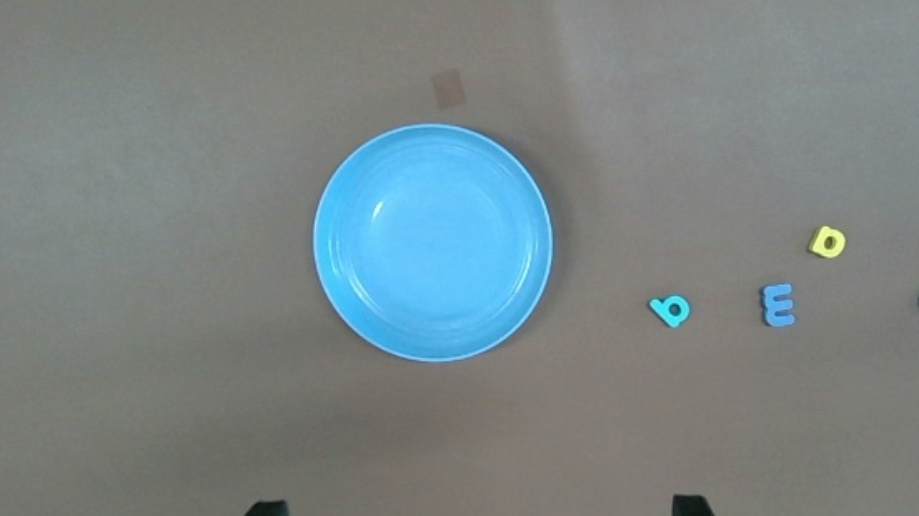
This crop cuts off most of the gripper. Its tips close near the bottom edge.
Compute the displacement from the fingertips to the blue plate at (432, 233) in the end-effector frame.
Measured from the fingertips in the gripper frame, the blue plate lies 7.0 centimetres to the left, 5.6 centimetres up and 39.5 centimetres forward.
